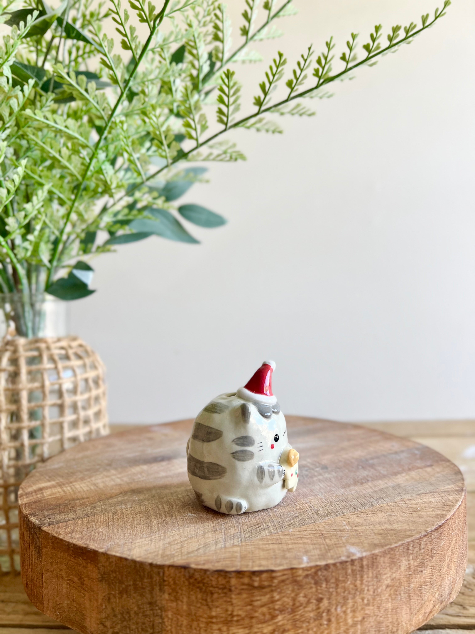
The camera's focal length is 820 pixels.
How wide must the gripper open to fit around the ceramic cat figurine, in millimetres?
That'd be about 67 millimeters.
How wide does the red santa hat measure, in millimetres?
The red santa hat: about 29 millimeters.
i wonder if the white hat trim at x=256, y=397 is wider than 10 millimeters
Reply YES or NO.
YES
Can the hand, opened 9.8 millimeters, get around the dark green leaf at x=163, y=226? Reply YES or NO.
NO
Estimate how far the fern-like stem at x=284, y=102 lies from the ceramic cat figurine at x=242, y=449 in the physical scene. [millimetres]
Close to 216 millimeters.
